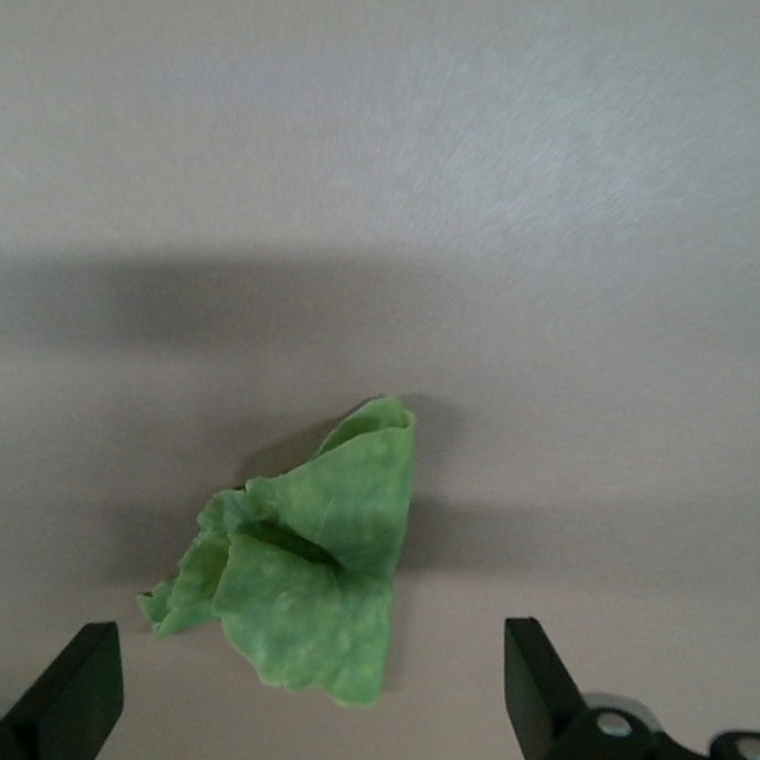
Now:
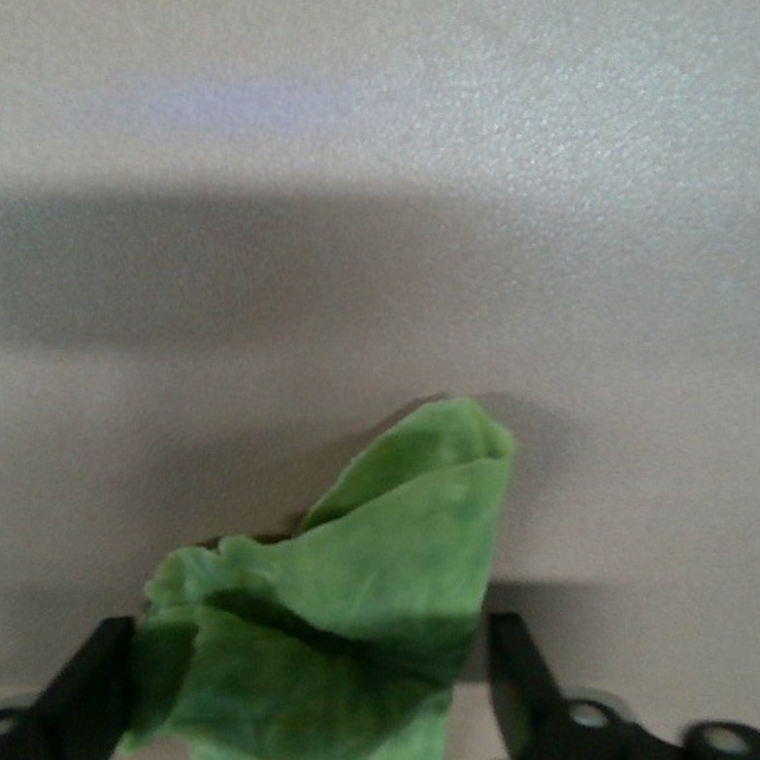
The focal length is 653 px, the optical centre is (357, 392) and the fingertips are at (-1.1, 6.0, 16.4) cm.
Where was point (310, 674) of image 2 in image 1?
[299, 571]
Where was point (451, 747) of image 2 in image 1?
[394, 626]
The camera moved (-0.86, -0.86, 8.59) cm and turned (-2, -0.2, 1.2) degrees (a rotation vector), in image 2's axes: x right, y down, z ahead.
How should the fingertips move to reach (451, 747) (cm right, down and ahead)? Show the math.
Match in image 1: (394, 626)
Lens distortion: small
With the camera's turn undone = (394, 626) rotated by (2, 0.2, -1.2) degrees = (400, 600)
Shift in y = 600 - 747 = -147 px
Pixels from centre = 600 - 392 = 208 px
Depth = (focal length * move down - pixels from centre * move ahead) / shift = (653 * (-0.86) - 208 * 8.59) / (-147) = (-561.58 - 1786.72) / (-147) = -2348.3 / (-147) = 16.0 cm
Right of the camera = (x - centre x) * depth / focal length = (451 - 357) * 16.0 / 653 = 2.3 cm
Down from the camera = (y - centre y) * depth / focal length = (747 - 392) * 16.0 / 653 = 8.7 cm
Offset = (right, down, depth) - fingertips = (2.3, 8.7, 16.0) - (-1.1, 6.0, 16.4) = (3.4, 2.7, -0.4) cm
Between the fingers? no
